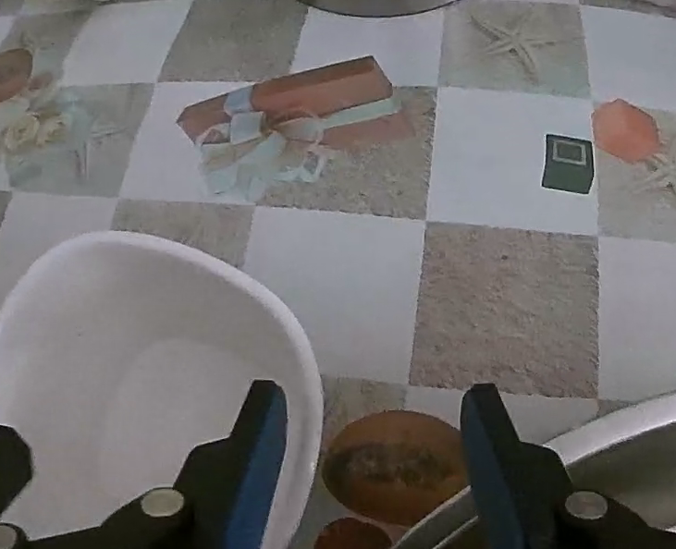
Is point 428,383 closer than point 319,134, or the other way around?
point 428,383

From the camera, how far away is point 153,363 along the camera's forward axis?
0.21 m

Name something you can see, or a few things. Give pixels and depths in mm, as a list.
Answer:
- small dark tag (568,162): 209 mm
- white square bowl (137,389): 206 mm

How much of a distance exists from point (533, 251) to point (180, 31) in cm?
20.3

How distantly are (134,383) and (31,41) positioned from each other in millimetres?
221

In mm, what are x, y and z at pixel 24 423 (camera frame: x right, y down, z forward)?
(-105, 51, 165)

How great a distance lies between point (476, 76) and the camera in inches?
9.00

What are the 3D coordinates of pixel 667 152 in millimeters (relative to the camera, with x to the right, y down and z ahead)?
(136, -49, 204)

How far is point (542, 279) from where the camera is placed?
19.7 cm

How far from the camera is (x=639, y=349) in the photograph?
0.599 feet

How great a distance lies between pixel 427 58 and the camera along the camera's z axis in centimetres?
23.6

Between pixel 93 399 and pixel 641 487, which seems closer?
pixel 641 487

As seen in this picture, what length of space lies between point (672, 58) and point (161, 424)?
271 millimetres

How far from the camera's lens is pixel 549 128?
215mm

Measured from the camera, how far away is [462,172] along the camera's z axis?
215 millimetres

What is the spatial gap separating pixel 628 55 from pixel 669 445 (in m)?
0.18

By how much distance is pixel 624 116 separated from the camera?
21.1 centimetres

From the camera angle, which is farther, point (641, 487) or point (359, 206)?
point (359, 206)
